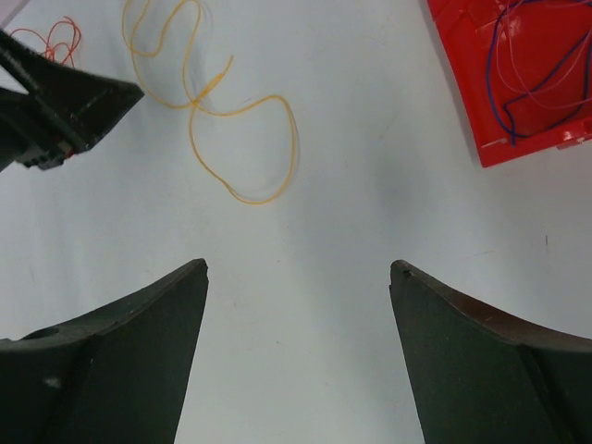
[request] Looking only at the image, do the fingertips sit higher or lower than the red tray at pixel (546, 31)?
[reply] In the image, the fingertips appear lower than the red tray at pixel (546, 31).
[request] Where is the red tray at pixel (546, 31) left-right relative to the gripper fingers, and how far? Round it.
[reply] Lining my fingers up with the red tray takes a sideways move of 7 inches to the right.
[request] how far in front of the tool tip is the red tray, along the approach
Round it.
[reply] Along the tool axis, the red tray sits beyond the tool tip by 8 inches.
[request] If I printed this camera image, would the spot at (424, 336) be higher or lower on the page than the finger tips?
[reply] The spot at (424, 336) is lower in the camera image.
